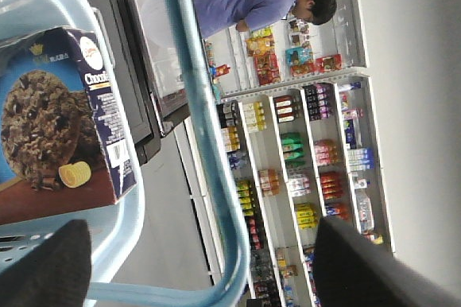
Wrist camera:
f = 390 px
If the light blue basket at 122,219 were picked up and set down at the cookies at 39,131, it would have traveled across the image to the left.
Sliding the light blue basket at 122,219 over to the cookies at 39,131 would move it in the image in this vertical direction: up.
